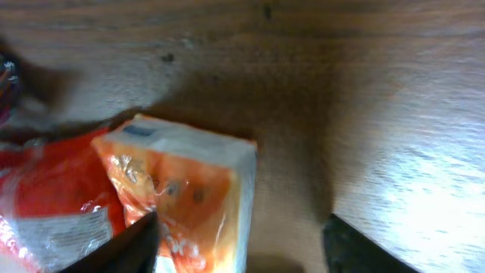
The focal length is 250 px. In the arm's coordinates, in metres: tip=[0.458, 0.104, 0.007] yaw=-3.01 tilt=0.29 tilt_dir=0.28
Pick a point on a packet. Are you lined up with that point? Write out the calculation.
Packet: at (180, 167)
Going straight down, the gripper lands at: (239, 225)
Offset right in the image ≈ -0.018 m
Offset up in the image ≈ 0.029 m
Image right, in the arm's axes = (cos(yaw), sin(yaw)) = (cos(-3.01), sin(-3.01)) = (-0.991, -0.131)
Image up, in the arm's axes = (-sin(yaw), cos(yaw)) = (0.131, -0.991)
Move = offset right × image right + offset up × image up = -0.018 × (-0.991, -0.131) + 0.029 × (0.131, -0.991) = (0.022, -0.026) m
Goal = tip + move = (0.458, 0.104) + (0.022, -0.026) = (0.480, 0.078) m
Distance to move = √(0.022² + (-0.026)²) = 0.034 m
Lined up (within 0.02 m)? 0.034 ≥ 0.02, so no
